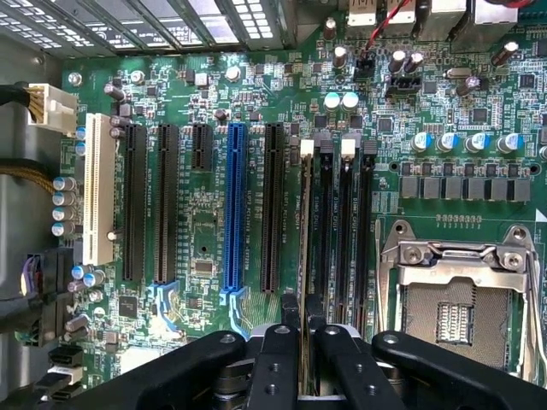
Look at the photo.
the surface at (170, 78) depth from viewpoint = 0.195 m
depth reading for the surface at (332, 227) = 0.179 m
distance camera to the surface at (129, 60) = 0.199 m
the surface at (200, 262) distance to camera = 0.194 m
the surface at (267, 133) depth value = 0.177 m
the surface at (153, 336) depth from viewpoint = 0.199 m
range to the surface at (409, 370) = 0.095 m
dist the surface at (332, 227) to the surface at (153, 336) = 0.124 m
